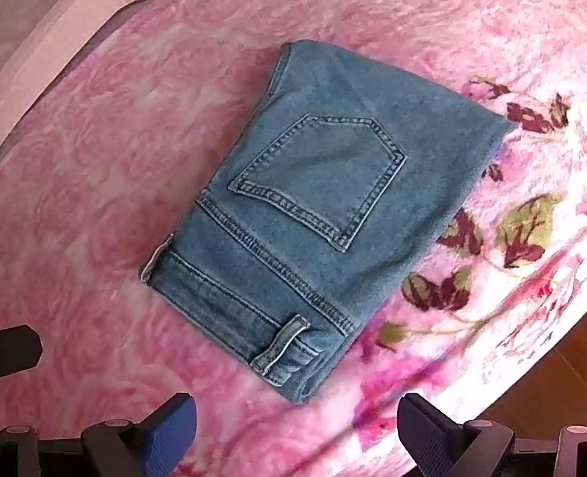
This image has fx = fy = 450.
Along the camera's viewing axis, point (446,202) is 15 in out.
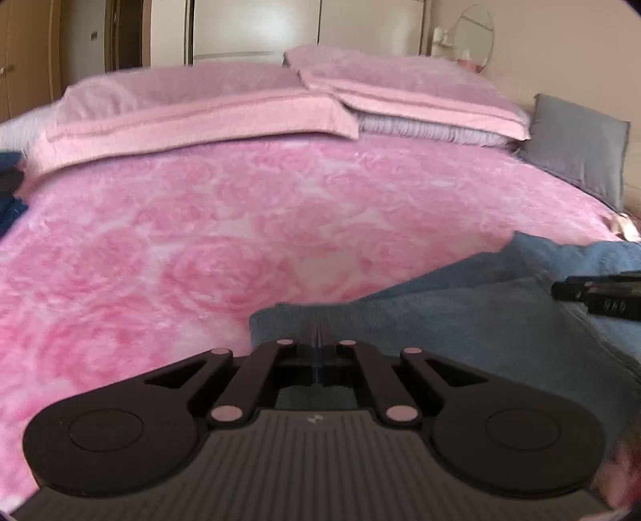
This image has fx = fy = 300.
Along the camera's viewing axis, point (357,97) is 23 in out.
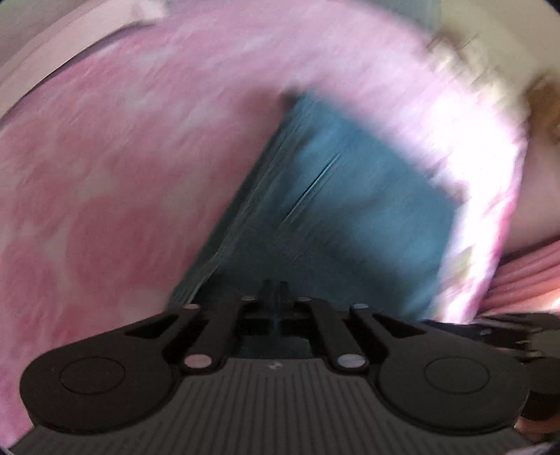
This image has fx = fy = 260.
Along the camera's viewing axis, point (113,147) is 12 in out.
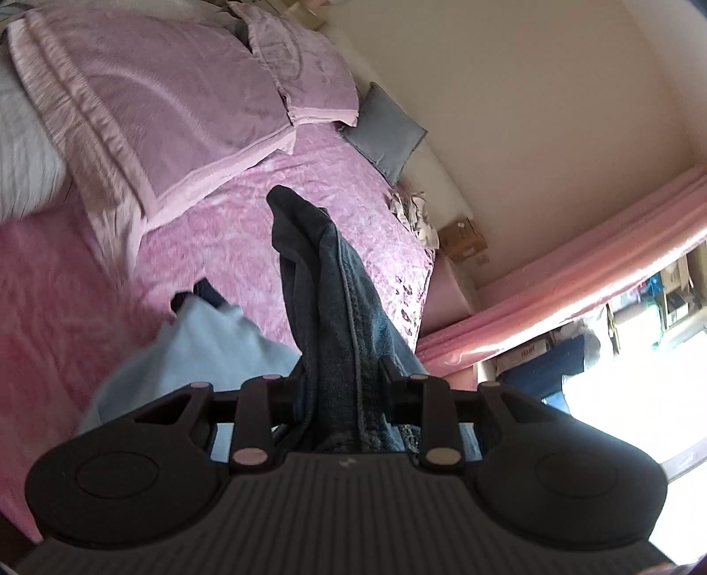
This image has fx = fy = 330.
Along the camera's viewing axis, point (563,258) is 72 in out.
